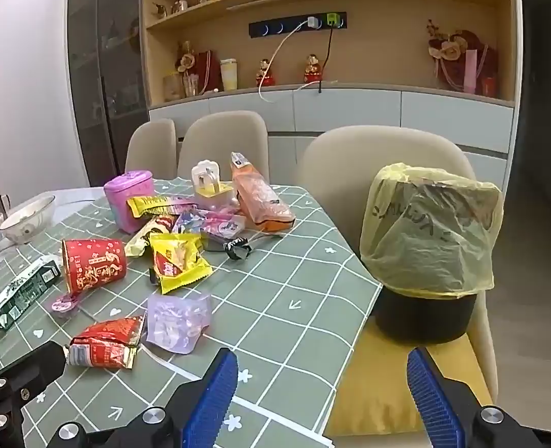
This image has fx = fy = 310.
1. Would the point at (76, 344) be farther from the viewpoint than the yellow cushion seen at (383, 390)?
No.
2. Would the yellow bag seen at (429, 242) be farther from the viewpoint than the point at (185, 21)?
No.
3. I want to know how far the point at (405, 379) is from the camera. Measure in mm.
Approx. 442 mm.
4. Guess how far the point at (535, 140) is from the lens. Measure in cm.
Approx. 261.5 cm.
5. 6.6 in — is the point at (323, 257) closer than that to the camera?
No.
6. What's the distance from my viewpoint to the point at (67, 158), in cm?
Approx. 187.8 cm.
